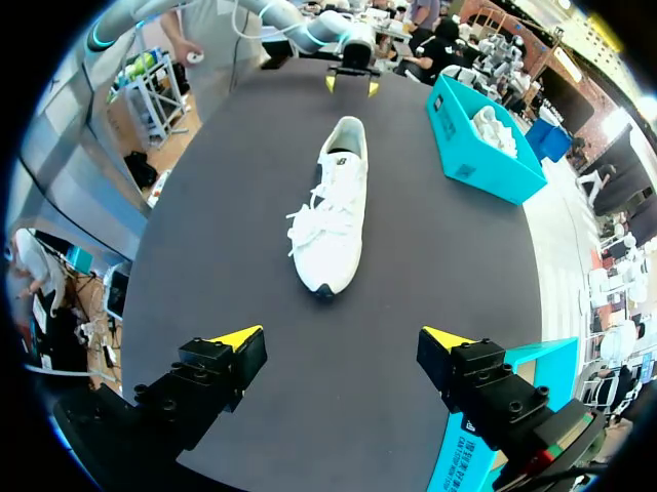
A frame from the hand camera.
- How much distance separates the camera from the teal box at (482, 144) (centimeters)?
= 34.2
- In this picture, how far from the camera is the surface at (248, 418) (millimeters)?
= 239
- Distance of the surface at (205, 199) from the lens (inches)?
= 13.8
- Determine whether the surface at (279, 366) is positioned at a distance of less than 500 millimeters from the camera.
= Yes.
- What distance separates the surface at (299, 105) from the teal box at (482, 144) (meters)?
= 0.469
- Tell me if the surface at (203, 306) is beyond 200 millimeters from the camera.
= Yes.
